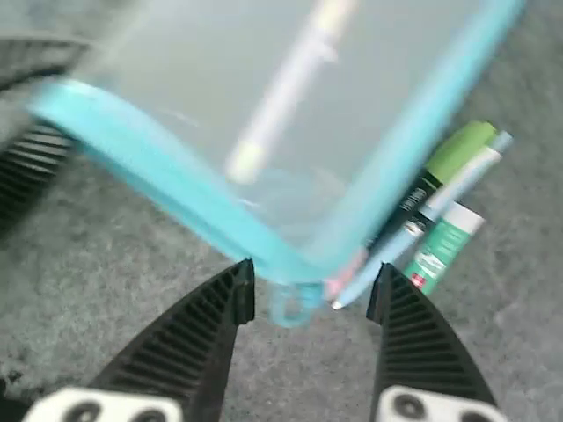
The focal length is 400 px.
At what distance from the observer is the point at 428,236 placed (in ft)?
0.795

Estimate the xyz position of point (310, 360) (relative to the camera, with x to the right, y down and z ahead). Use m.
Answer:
(0.013, 0.100, 0.268)

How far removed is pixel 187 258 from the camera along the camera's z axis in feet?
0.806

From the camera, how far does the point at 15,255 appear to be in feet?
0.788

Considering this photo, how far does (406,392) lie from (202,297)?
2.25 inches

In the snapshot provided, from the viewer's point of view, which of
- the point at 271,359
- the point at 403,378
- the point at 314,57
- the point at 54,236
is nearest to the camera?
the point at 403,378

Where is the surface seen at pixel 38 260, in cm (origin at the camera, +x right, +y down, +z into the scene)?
(-15.3, 3.0, 24.2)

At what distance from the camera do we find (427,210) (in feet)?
0.773

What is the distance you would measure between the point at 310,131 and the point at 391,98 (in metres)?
0.048

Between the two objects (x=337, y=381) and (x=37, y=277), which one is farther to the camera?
(x=337, y=381)

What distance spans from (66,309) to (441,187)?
0.242 metres

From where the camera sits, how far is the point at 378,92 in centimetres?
22.3

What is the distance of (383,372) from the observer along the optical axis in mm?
85

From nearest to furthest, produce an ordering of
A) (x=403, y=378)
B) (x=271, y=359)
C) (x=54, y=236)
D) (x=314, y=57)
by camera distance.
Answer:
1. (x=403, y=378)
2. (x=314, y=57)
3. (x=54, y=236)
4. (x=271, y=359)

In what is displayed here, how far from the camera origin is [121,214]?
236 millimetres

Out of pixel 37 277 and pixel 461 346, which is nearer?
pixel 461 346

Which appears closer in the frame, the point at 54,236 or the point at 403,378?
the point at 403,378

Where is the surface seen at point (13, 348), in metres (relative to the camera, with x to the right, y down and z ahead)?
(-0.180, 0.089, 0.258)

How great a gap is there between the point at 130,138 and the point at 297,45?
0.405 feet

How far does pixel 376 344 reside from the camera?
26.8 centimetres

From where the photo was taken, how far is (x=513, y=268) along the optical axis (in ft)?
0.849

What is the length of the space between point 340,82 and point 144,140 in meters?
0.129

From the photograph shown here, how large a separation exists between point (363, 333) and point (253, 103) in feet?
0.539
